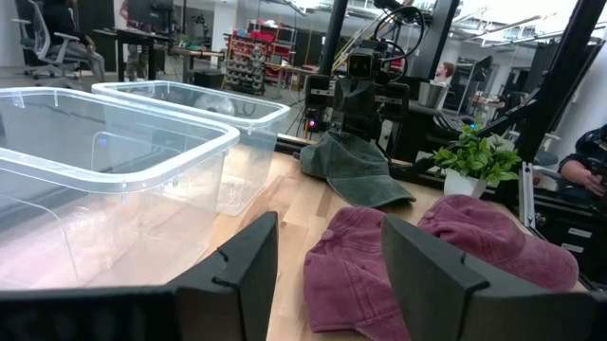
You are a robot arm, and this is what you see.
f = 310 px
Prompt: How far do the fingertips need to slide left or right to match up with the maroon hat @ column 348, row 296? Report lengths in cm.
Response: Right 3.1 cm

Prompt: 30 cm forward along the gripper axis — would that still leave it short of the maroon hat @ column 348, row 296?
Response: No

